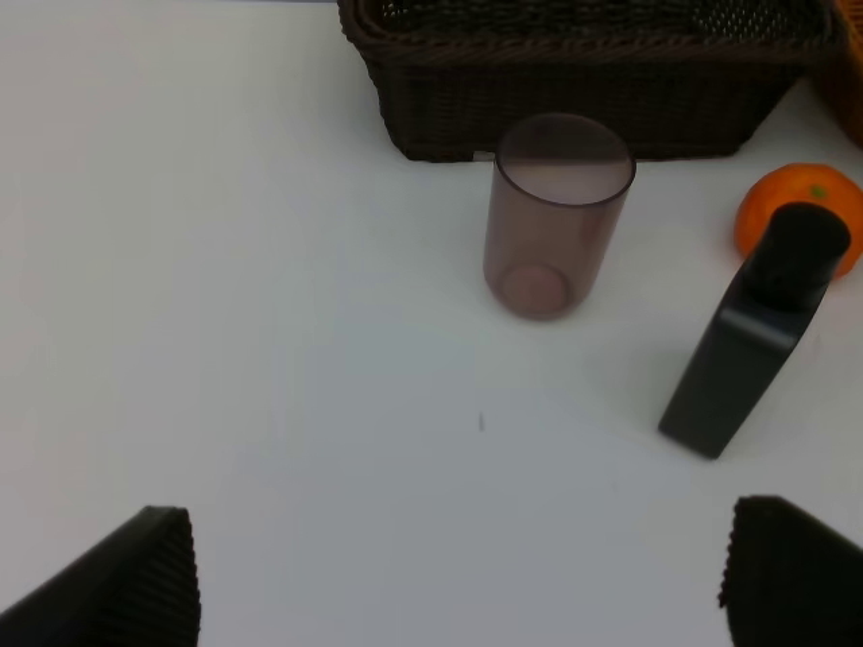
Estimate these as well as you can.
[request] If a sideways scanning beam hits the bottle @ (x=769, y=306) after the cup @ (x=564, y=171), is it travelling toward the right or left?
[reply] Right.
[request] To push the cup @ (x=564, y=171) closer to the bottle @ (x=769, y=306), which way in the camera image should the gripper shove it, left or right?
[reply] Right.
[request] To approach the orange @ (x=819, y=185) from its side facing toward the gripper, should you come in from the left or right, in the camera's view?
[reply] Left.
